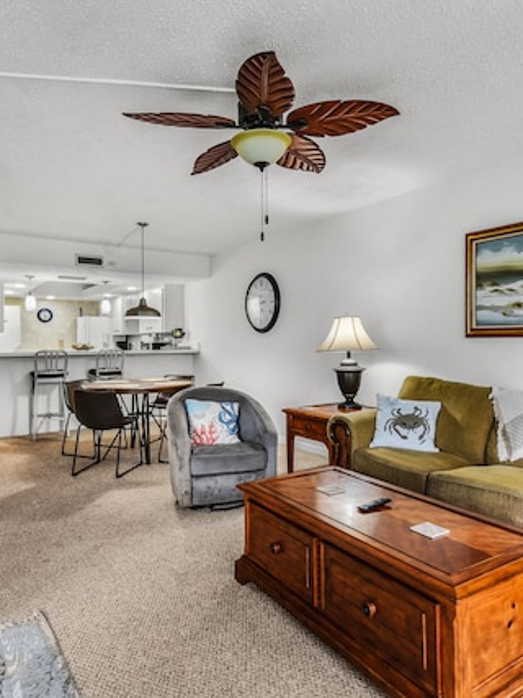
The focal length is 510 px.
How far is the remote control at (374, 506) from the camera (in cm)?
210.2
